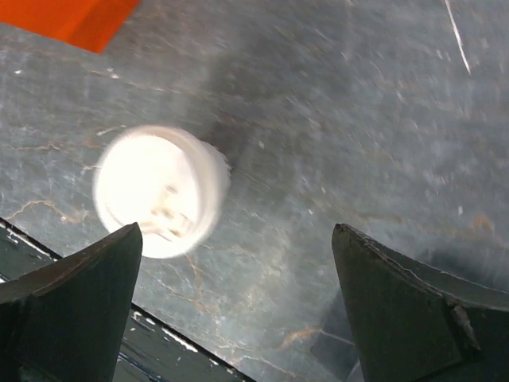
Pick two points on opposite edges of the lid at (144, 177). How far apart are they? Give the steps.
True size ≈ 9.0 cm
Opposite edges: (104, 151), (215, 225)
Size in the image = sqrt((215 - 104)^2 + (225 - 151)^2) = 133 px
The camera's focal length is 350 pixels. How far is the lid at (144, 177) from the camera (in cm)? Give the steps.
Depth = focal length * true size / size in the image = 350 * 9.0 / 133 = 23.7 cm
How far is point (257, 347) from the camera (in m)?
0.368
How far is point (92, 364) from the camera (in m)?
0.098
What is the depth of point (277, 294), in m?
0.353
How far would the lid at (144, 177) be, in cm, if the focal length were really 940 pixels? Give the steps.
Depth = focal length * true size / size in the image = 940 * 9.0 / 133 = 63.6 cm
